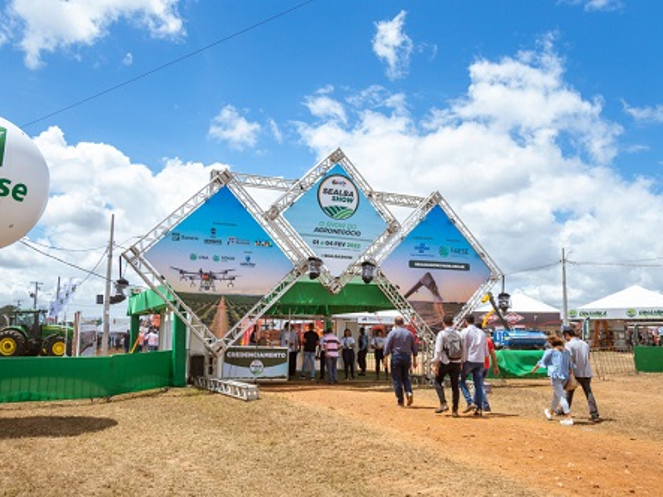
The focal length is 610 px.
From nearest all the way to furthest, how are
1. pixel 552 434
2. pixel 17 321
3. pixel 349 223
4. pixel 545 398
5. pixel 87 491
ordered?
1. pixel 87 491
2. pixel 552 434
3. pixel 545 398
4. pixel 349 223
5. pixel 17 321

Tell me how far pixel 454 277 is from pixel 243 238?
7.39 metres

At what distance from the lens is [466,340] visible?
11.8 m

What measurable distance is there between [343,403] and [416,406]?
1573mm

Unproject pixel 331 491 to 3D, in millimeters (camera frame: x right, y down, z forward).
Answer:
(-3, 2506, 6254)

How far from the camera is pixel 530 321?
50.1 metres

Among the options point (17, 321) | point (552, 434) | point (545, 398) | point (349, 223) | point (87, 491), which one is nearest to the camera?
point (87, 491)

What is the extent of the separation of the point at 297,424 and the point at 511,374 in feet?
41.0

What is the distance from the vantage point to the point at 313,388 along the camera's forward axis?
53.8ft

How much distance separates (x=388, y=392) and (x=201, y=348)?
527 cm

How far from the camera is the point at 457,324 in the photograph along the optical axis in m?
20.2

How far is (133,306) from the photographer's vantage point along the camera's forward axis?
22663 millimetres

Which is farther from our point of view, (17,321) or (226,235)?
(17,321)

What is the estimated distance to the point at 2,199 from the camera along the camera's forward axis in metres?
9.04

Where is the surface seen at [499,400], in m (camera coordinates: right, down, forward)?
(4.04, 3.67, 14.87)

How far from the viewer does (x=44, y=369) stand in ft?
42.1

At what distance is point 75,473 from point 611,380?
1879cm

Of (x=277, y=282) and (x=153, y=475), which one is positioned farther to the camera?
(x=277, y=282)

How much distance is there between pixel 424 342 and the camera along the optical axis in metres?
19.5

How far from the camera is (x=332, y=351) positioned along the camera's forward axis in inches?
687

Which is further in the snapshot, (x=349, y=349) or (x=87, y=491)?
(x=349, y=349)

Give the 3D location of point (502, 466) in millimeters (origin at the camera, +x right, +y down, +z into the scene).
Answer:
(2043, 2616, 7395)

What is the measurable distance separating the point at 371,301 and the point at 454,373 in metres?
7.50
